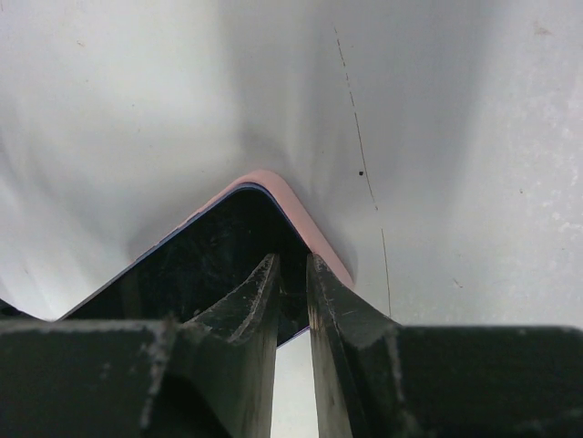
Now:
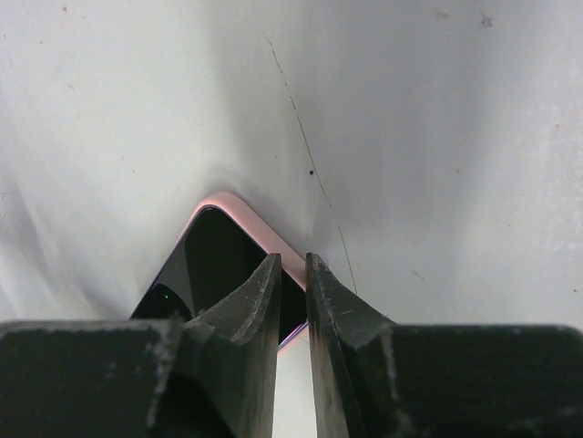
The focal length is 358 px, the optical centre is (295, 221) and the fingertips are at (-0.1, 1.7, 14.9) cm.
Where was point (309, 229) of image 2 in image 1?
[350, 227]
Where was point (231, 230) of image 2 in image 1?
[270, 212]
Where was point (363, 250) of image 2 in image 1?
[402, 254]
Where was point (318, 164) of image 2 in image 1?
[369, 166]
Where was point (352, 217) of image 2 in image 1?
[399, 222]
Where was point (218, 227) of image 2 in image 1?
[254, 208]
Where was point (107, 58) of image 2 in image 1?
[130, 17]
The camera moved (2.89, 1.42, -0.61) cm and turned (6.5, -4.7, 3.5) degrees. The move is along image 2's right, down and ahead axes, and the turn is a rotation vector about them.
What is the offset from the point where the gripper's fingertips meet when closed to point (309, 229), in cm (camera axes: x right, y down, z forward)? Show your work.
Same point in image 1: (350, 227)
Lens distortion: small
Corrected for the turn = (350, 227) rotated by (-6.5, 4.7, -3.5) degrees = (383, 264)
Disparity in x = 383 - 309 = 74 px
Pixels from centre = 383 - 295 = 88 px
Depth = (focal length · move right - pixels from centre · move ahead) / disparity = (358 · 2.89 - 88 · (-0.61)) / 74 = (1034.62 - (-53.68)) / 74 = 1088.3 / 74 = 14.7 cm
Right of the camera = (x - centre x) · depth / focal length = (309 - 295) · 14.7 / 358 = 0.6 cm
Down from the camera = (y - centre y) · depth / focal length = (229 - 221) · 14.7 / 358 = 0.3 cm
From the fingertips = (right, down, depth) - fingertips = (0.6, 0.3, 14.7) - (-0.1, 1.7, 14.9) = (0.7, -1.4, -0.2) cm
Between the fingers? maybe
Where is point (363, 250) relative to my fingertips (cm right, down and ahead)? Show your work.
Same point in image 1: (402, 254)
Lens distortion: small
Corrected for the turn = (402, 254) rotated by (-6.5, 4.7, -3.5) degrees = (440, 289)
Disparity in x = 440 - 363 = 77 px
Pixels from centre = 440 - 295 = 145 px
Depth = (focal length · move right - pixels from centre · move ahead) / disparity = (358 · 2.89 - 145 · (-0.61)) / 77 = (1034.62 - (-88.45)) / 77 = 1123.07 / 77 = 14.6 cm
Right of the camera = (x - centre x) · depth / focal length = (363 - 295) · 14.6 / 358 = 2.8 cm
Down from the camera = (y - centre y) · depth / focal length = (250 - 221) · 14.6 / 358 = 1.2 cm
From the fingertips = (right, down, depth) - fingertips = (2.8, 1.2, 14.6) - (-0.1, 1.7, 14.9) = (2.9, -0.5, -0.3) cm
Between the fingers? maybe
